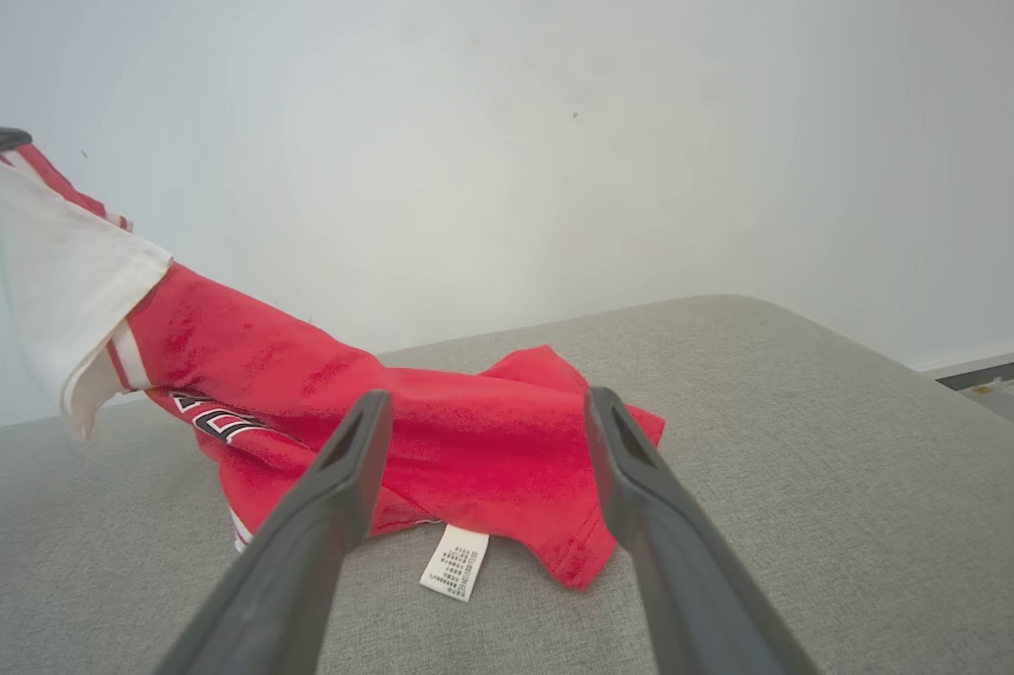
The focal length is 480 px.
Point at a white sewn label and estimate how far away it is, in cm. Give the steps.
Pixel: (449, 577)
Opposite edges: (443, 592), (466, 531)
Size in the image = sqrt((466 - 443)**2 + (592 - 531)**2) = 65 px
True size ~ 3.2 cm
Depth = focal length * true size / size in the image = 480 * 3.2 / 65 = 23.6 cm
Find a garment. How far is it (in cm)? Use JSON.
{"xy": [252, 376], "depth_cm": 26.2}
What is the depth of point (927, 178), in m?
0.656
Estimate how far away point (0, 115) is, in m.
0.485
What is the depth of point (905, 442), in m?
0.278
